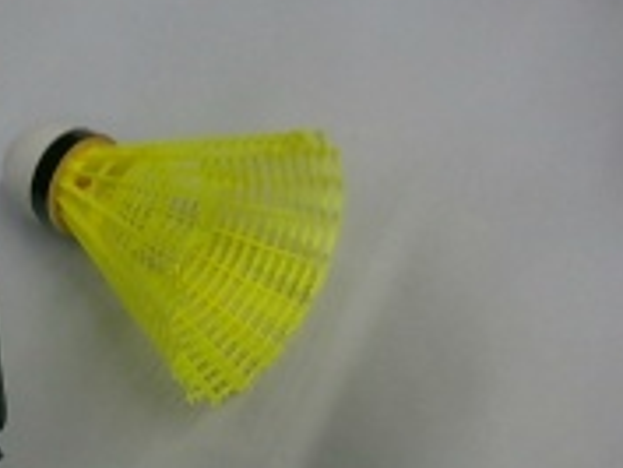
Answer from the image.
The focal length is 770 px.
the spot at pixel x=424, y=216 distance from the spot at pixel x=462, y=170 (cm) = 1.9
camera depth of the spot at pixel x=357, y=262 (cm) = 20.6
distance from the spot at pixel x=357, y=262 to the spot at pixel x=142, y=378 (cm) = 6.3
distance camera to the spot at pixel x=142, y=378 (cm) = 18.7
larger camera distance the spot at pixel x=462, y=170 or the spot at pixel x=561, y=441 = spot at pixel x=462, y=170
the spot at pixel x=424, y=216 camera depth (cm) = 21.3
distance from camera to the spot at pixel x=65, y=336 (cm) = 19.0
